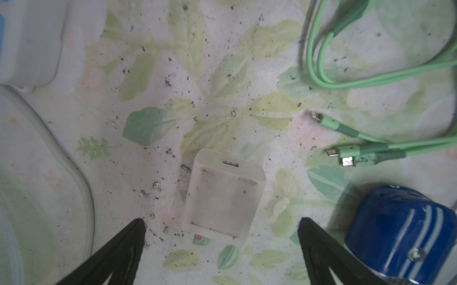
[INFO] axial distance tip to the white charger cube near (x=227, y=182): 1.0 inches.
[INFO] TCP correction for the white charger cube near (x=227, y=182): 0.1 inches to the right, 0.5 inches up.
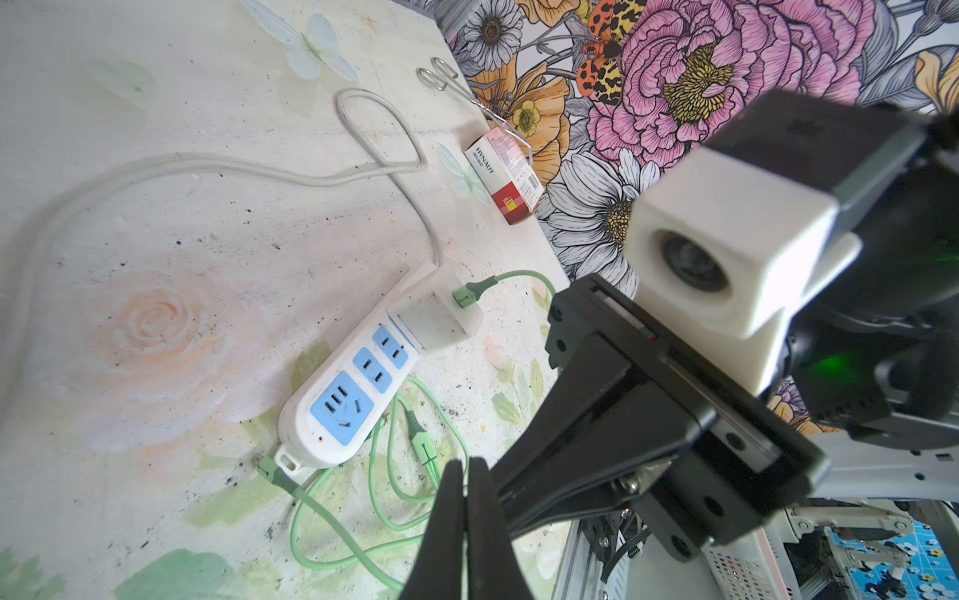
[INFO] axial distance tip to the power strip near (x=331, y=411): 4.0 inches.
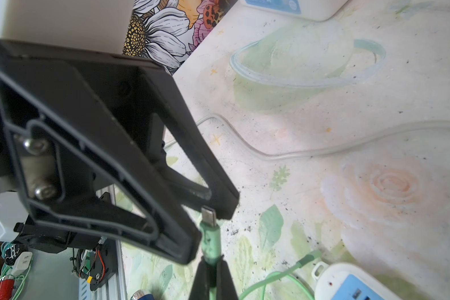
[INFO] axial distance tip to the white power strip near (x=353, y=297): 1.2 inches.
